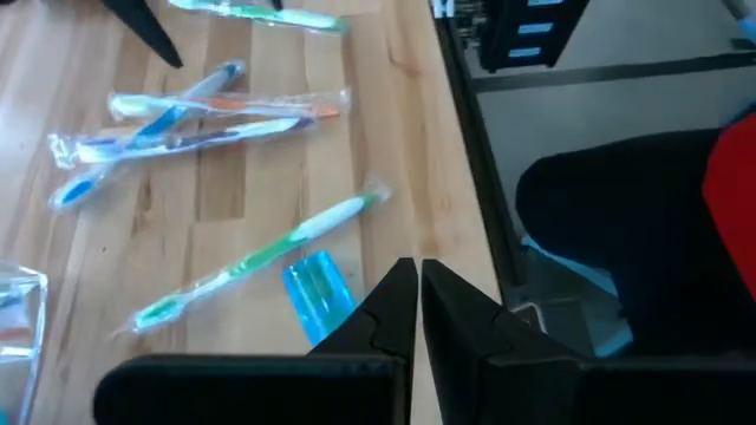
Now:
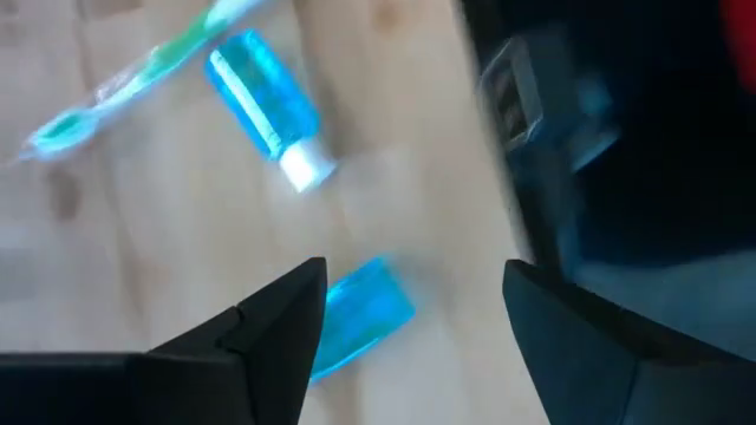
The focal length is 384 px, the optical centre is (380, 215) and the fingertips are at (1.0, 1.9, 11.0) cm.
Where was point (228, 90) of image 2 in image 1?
[295, 294]
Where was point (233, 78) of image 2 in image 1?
[301, 288]
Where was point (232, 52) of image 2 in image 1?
[307, 270]
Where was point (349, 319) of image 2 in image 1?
out of view
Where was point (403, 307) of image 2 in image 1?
out of view
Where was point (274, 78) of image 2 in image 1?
[336, 292]
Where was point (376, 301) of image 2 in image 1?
out of view
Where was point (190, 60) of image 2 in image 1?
[271, 265]
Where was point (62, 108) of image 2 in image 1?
[164, 291]
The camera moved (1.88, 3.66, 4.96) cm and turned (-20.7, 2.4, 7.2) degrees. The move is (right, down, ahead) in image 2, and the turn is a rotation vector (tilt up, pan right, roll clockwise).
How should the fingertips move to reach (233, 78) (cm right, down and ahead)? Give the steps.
Same point in image 1: (301, 288)
Lens distortion: small
With the camera's turn undone = (301, 288) rotated by (20.7, -2.4, -7.2) degrees = (286, 159)
Shift in y = 159 − 78 = 81 px
Pixels from centre = 159 − 215 = -56 px
Depth = (focal length × move down − pixels from centre × move ahead) / shift = (384 × 3.66 − (-56) × 4.96) / 81 = (1405.44 − (-277.76)) / 81 = 1683.2 / 81 = 20.8 cm
Right of the camera = (x − centre x) × depth / focal length = (233 − 380) × 20.8 / 384 = -8.0 cm
Down from the camera = (y − centre y) × depth / focal length = (78 − 215) × 20.8 / 384 = -7.4 cm
From the fingertips = (right, down, depth) − fingertips = (-8.0, -7.4, 20.8) − (1.0, 1.9, 11.0) = (-9.0, -9.3, 9.8) cm
Between the fingers? no
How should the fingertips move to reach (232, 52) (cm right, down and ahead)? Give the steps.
Same point in image 1: (307, 270)
Lens distortion: small
With the camera's turn undone = (307, 270) rotated by (20.7, -2.4, -7.2) degrees = (288, 140)
Shift in y = 140 − 52 = 88 px
Pixels from centre = 140 − 215 = -75 px
Depth = (focal length × move down − pixels from centre × move ahead) / shift = (384 × 3.66 − (-75) × 4.96) / 88 = (1405.44 − (-372)) / 88 = 1777.44 / 88 = 20.2 cm
Right of the camera ≈ -7.9 cm
Down from the camera ≈ -8.7 cm
From the fingertips = (right, down, depth) − fingertips = (-7.9, -8.7, 20.2) − (1.0, 1.9, 11.0) = (-8.9, -10.6, 9.2) cm
Between the fingers? no
